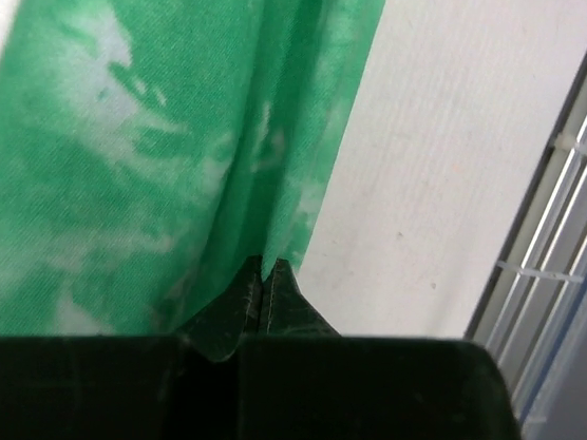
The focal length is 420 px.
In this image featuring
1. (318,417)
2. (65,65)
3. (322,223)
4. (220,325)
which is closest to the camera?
(318,417)

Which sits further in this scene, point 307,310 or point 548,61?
point 548,61

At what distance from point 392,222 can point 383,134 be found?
0.039 meters

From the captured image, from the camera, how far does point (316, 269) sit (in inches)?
6.81

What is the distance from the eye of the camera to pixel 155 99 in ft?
0.404

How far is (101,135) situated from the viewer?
0.393ft

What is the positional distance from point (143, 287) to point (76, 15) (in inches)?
3.25

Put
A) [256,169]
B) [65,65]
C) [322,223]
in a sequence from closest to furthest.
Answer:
[65,65] < [256,169] < [322,223]

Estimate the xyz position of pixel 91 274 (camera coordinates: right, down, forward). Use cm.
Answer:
(-6.4, 1.7, 12.9)

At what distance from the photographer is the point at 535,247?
234 mm

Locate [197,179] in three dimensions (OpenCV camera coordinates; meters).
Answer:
(-0.031, -0.013, 0.133)

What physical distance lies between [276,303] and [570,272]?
0.234 meters

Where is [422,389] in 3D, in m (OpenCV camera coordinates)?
(0.010, 0.013, 0.032)

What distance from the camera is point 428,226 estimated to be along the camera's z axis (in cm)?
19.3

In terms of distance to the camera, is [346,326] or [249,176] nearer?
[249,176]

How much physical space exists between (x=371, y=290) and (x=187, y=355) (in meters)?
0.157

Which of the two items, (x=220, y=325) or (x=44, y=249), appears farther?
(x=44, y=249)

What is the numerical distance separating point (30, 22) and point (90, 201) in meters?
0.050

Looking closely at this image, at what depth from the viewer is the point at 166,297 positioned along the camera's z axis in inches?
5.52

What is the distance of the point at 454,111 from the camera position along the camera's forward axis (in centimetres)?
18.1

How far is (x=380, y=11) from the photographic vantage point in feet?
0.487

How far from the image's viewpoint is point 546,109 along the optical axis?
204 millimetres

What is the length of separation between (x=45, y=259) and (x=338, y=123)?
10.6cm
